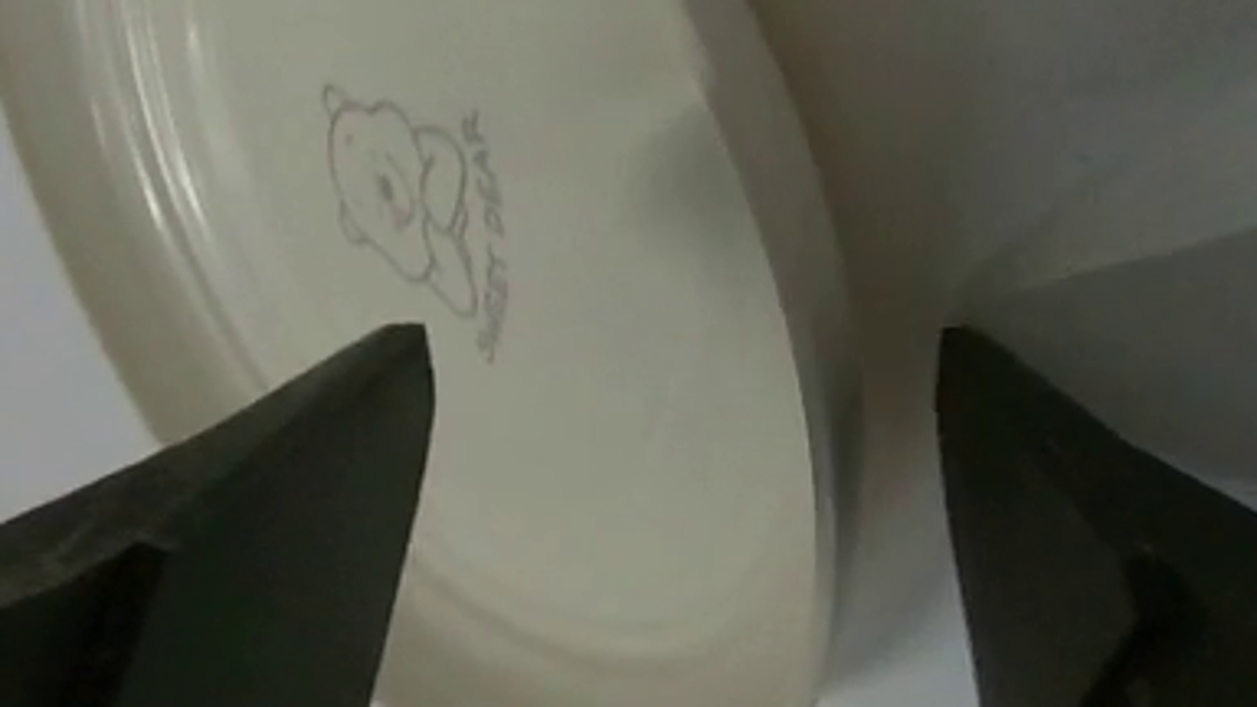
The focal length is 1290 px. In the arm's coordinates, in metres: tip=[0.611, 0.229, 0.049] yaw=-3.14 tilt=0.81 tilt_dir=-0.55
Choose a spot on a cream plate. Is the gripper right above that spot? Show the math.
Cream plate: pixel (378, 171)
Spot straight below the gripper: (783, 295)
Error right in the image ~ -0.085 m
Error up in the image ~ -0.010 m, ignoring height (the point only appears above the landing spot because of the viewpoint)
Image right, in the arm's axes = (cos(yaw), sin(yaw)) = (cos(-3.14), sin(-3.14)) = (-1.000, -0.002)
Image up, in the arm's axes = (-sin(yaw), cos(yaw)) = (0.002, -1.000)
Move = error right * image right + error up * image up = -0.085 * (-1.000, -0.002) + (-0.010) * (0.002, -1.000) = (0.085, 0.010) m
Target = tip + move = (0.611, 0.229) + (0.085, 0.010) = (0.696, 0.239) m
Distance to move = sqrt(0.085**2 + 0.010**2) = 0.086 m
Lined up (within 0.02 m)? 0.086 >= 0.02, so no
